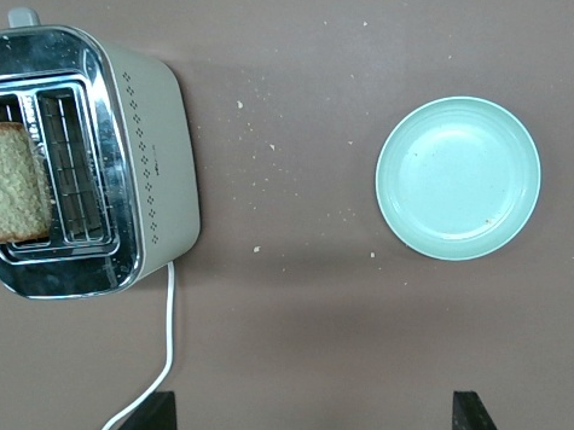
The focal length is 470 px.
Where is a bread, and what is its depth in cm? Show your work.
Pixel: (1, 189)
Opposite edges: (3, 122), (3, 242)
Size in pixels = 242 - 122 = 120 px
Physical size: about 10.7 cm
Depth = focal length * physical size / size in pixels = 470 * 10.7 / 120 = 41.9 cm
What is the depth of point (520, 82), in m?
0.564
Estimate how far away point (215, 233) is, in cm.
61.4
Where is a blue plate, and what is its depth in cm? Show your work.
Pixel: (458, 167)
Opposite edges: (376, 178), (539, 178)
Size in pixels = 539 - 376 = 163 px
Physical size: about 19.6 cm
Depth = focal length * physical size / size in pixels = 470 * 19.6 / 163 = 56.5 cm
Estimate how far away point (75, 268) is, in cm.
43.8
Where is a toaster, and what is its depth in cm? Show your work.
Pixel: (98, 106)
Opposite edges: (51, 25), (104, 293)
Size in pixels = sqrt((104 - 51)^2 + (293 - 25)^2) = 273 px
Physical size: about 24.3 cm
Depth = focal length * physical size / size in pixels = 470 * 24.3 / 273 = 41.8 cm
